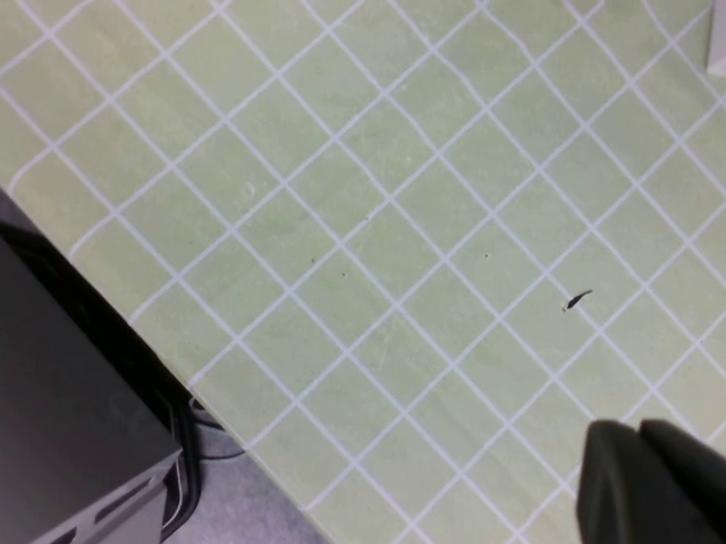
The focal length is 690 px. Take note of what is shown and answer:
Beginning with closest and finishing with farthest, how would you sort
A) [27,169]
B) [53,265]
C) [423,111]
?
[27,169] < [423,111] < [53,265]

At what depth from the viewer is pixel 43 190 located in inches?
14.91

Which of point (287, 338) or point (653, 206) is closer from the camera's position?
point (287, 338)

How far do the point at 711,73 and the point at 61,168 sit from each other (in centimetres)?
40.1

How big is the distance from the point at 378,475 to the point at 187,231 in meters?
0.177

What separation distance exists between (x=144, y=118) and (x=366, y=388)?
7.81 inches

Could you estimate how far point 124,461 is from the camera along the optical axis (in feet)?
2.674

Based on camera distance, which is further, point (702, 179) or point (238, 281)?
point (702, 179)

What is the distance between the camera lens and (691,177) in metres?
0.439

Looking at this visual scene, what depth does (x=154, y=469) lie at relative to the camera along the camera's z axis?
876 millimetres

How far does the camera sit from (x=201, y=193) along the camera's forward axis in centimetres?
39.1

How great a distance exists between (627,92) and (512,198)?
0.339 feet

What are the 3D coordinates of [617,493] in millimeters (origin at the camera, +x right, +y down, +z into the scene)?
(36, 29, 97)

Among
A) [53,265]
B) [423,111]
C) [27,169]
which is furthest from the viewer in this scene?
[53,265]

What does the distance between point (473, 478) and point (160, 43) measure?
309 millimetres

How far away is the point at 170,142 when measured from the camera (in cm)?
39.1

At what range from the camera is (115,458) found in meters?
0.806

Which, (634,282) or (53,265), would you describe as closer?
(634,282)

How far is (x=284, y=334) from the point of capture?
1.290ft

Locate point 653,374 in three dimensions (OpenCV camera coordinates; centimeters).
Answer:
(18.0, 5.3, 42.6)

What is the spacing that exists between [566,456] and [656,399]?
6.7 cm

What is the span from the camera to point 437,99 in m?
0.416

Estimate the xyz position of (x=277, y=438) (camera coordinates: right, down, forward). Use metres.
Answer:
(-0.047, 0.085, 0.389)
